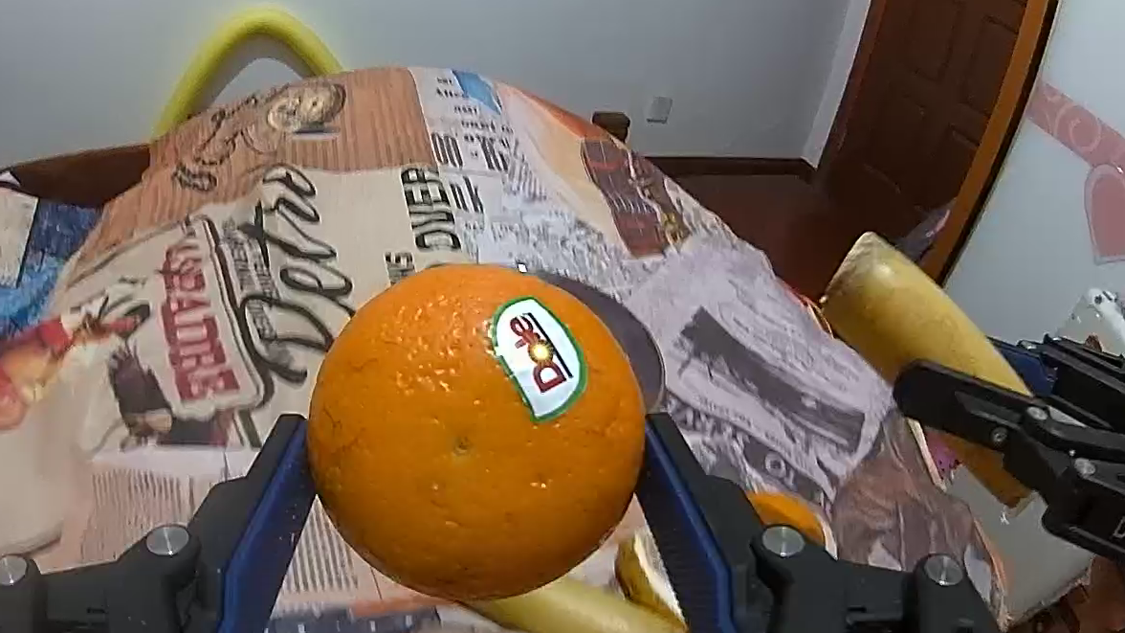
Q: Suppose the sticker seen at (532, 344) exactly fills one box and the orange seen at (478, 422) exactly fills another. Which box holds the sticker seen at (532, 344), the bigger box or the smaller box?
A: the smaller box
Q: After setting the jaws for the sticker seen at (532, 344) and then reaching for the orange seen at (478, 422), is the jaw gap too narrow or too wide?
A: too narrow
